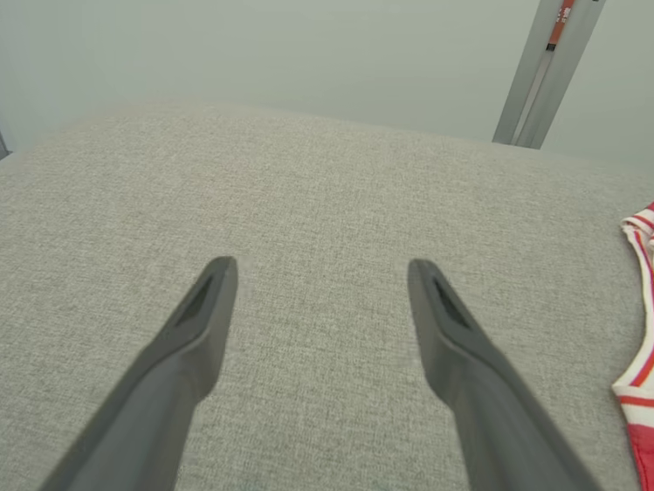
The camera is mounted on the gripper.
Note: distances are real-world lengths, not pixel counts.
A straight line from the spot at pixel (642, 404) to the spot at pixel (84, 309) would be 257 mm long.
Comparing the spot at pixel (131, 57) with the spot at pixel (642, 404), the object at greater depth is the spot at pixel (131, 57).
The spot at pixel (358, 110) is more remote from the camera than the spot at pixel (431, 280) by 630 mm.
As the crow flies, the spot at pixel (358, 110) to the spot at pixel (56, 155) is 505 mm.
In this photo, of the spot at pixel (84, 309) and the spot at pixel (34, 169), the one closer to the camera is the spot at pixel (84, 309).
The estimated depth of the spot at pixel (56, 155) from the camera is 329 mm.
The vector from the spot at pixel (131, 57) to the spot at pixel (34, 169) has a length of 502 mm.
